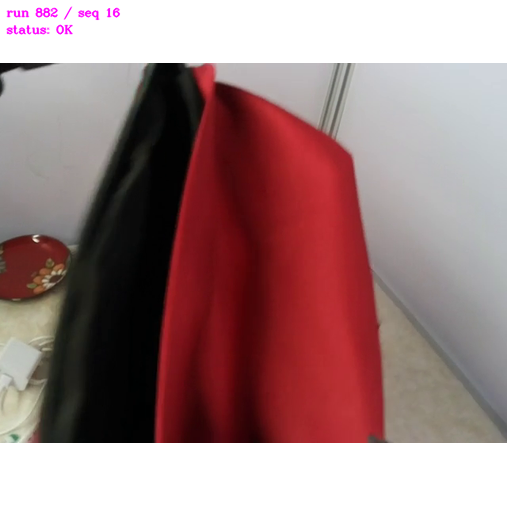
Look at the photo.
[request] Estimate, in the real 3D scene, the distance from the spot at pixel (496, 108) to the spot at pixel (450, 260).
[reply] 246 mm
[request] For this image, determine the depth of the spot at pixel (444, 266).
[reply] 626 mm
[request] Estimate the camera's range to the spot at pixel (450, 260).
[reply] 613 mm
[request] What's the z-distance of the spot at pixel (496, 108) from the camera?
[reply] 491 mm
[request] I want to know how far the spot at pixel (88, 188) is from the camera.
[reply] 694 mm
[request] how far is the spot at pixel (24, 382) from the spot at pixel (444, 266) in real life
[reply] 640 mm
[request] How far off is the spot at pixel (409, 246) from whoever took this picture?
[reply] 691 mm
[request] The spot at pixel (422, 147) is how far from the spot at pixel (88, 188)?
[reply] 583 mm
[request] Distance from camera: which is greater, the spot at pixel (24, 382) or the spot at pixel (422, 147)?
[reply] The spot at pixel (422, 147)
